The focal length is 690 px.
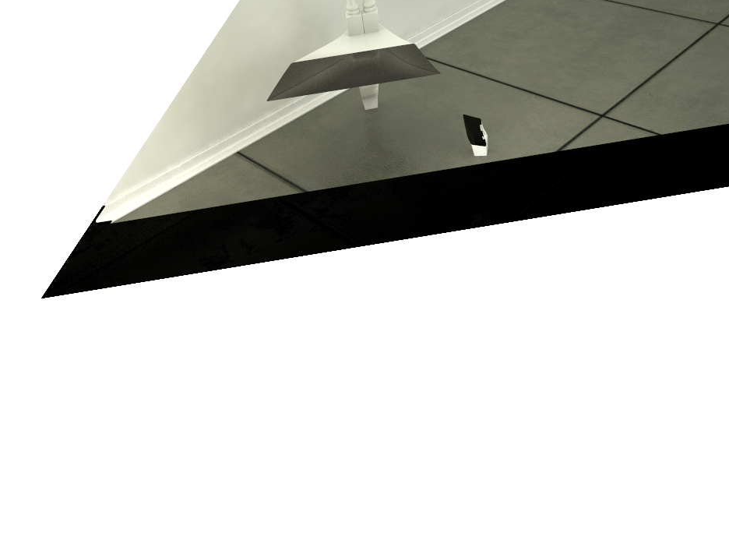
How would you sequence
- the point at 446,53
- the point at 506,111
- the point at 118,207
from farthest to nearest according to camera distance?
1. the point at 446,53
2. the point at 506,111
3. the point at 118,207

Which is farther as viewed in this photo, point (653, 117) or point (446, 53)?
point (446, 53)

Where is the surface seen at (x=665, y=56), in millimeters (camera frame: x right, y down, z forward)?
(775, -556, 1722)

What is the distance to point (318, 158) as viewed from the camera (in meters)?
1.57

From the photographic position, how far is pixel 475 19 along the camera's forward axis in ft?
6.62

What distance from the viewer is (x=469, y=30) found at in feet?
6.45

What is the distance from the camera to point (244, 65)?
1.57m

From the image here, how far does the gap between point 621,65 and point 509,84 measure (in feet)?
0.96

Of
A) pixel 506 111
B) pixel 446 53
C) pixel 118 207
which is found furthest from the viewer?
pixel 446 53

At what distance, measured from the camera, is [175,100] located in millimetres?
1484

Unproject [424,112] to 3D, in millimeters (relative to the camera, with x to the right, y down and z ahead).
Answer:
(148, -394, 1660)

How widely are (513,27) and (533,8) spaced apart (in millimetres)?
145

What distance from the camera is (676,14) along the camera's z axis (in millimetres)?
1889

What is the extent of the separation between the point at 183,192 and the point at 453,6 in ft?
3.33

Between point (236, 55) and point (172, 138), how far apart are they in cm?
24

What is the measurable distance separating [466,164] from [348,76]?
13.0 inches

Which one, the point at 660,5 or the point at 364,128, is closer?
the point at 364,128

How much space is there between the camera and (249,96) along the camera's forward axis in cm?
162

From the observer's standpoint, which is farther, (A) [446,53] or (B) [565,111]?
(A) [446,53]

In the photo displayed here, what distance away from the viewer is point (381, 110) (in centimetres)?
169

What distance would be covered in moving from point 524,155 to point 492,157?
7 centimetres

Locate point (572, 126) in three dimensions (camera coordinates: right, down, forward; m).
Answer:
(0.47, -0.33, 1.54)

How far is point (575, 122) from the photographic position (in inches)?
61.0
